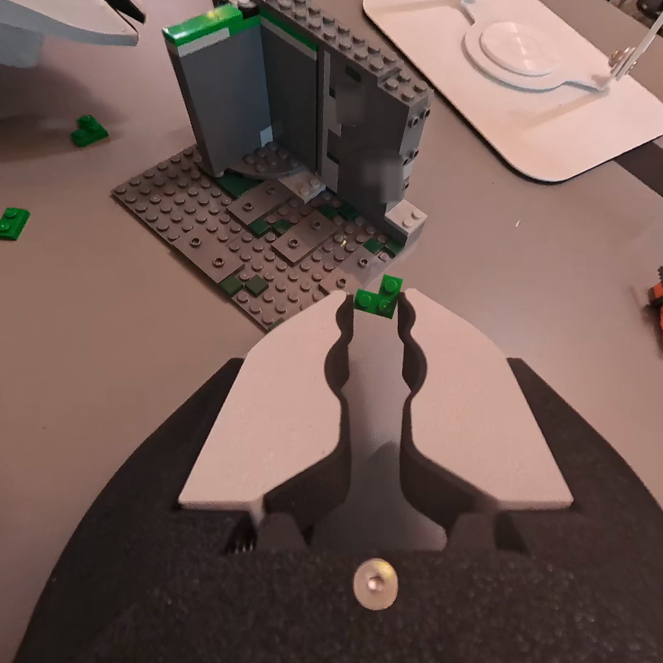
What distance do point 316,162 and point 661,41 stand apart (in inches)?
14.96

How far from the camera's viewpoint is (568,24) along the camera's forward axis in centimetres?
30.8

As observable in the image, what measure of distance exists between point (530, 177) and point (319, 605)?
10.19 inches

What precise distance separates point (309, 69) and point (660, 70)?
1.128 feet

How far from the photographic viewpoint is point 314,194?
0.674 ft

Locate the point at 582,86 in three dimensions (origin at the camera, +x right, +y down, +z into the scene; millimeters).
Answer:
(195, -191, 264)

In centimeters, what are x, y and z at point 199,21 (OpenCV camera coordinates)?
(-4.9, -11.9, 14.8)

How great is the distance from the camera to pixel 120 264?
0.189 metres

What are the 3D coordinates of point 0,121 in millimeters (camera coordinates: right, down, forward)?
(-175, -114, 222)

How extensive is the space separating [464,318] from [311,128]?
0.396 ft

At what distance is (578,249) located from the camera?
0.673ft

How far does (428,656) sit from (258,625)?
0.81 inches

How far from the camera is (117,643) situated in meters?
0.049

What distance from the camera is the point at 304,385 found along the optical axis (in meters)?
0.089

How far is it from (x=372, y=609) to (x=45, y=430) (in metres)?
0.157

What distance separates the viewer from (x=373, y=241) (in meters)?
0.193

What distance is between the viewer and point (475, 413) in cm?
7.7

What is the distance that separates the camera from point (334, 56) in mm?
145
